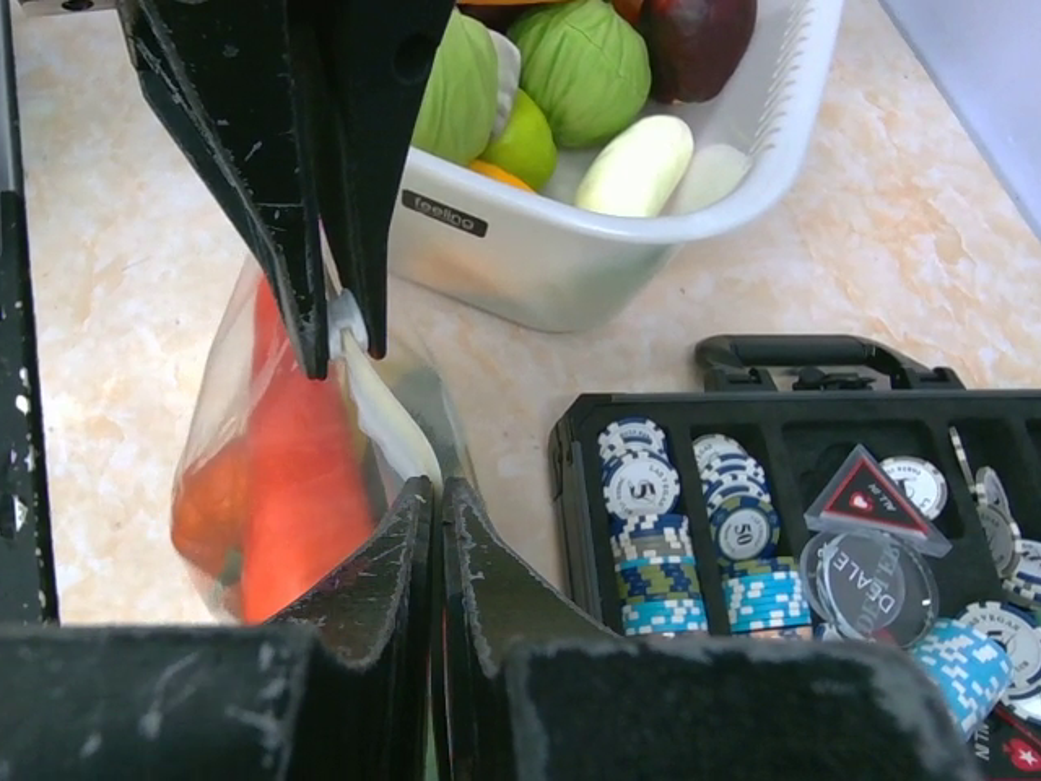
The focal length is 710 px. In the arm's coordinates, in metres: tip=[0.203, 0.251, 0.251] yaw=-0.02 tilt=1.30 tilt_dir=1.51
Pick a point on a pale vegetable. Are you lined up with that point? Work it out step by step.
Pale vegetable: at (638, 170)
Spot straight below the gripper: (376, 624)
Offset right in the picture ≈ 0.144 m
Offset up in the picture ≈ 0.263 m
Picture right, in the arm's axes = (cos(yaw), sin(yaw)) = (cos(-0.02), sin(-0.02)) = (1.000, -0.020)
Picture up, in the arm's axes = (-sin(yaw), cos(yaw)) = (0.020, 1.000)
Move = offset right × picture right + offset up × picture up = 0.144 × (1.000, -0.020) + 0.263 × (0.020, 1.000) = (0.149, 0.260) m
New position = tip + move = (0.203, 0.251) + (0.149, 0.260) = (0.352, 0.511) m
Distance to move = √(0.149² + 0.260²) = 0.300 m
Lined up (within 0.02 m)? 0.300 ≥ 0.02, so no
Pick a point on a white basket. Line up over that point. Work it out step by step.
White basket: at (532, 259)
Spot straight below the gripper: (376, 624)
Offset right in the picture ≈ 0.064 m
Offset up in the picture ≈ 0.165 m
Picture right, in the arm's axes = (cos(yaw), sin(yaw)) = (cos(-0.02), sin(-0.02)) = (1.000, -0.020)
Picture up, in the arm's axes = (-sin(yaw), cos(yaw)) = (0.020, 1.000)
Move = offset right × picture right + offset up × picture up = 0.064 × (1.000, -0.020) + 0.165 × (0.020, 1.000) = (0.067, 0.164) m
New position = tip + move = (0.203, 0.251) + (0.067, 0.164) = (0.270, 0.415) m
Distance to move = √(0.067² + 0.164²) = 0.177 m
Lined up before moving (within 0.02 m)? 0.177 ≥ 0.02, so no
